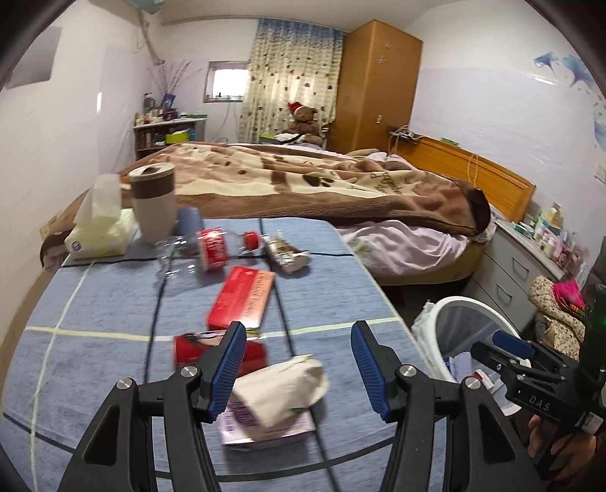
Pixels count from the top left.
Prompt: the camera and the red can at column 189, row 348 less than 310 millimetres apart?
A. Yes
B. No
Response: A

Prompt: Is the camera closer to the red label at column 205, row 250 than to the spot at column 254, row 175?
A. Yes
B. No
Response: A

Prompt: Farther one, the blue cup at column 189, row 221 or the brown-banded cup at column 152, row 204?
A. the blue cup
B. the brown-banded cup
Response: A

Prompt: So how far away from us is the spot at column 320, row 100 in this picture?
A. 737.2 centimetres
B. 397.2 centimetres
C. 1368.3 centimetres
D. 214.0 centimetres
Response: D

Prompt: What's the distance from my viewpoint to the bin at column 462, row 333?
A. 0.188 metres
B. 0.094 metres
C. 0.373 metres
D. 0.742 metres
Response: C

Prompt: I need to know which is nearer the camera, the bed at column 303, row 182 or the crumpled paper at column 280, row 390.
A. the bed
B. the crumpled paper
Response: B

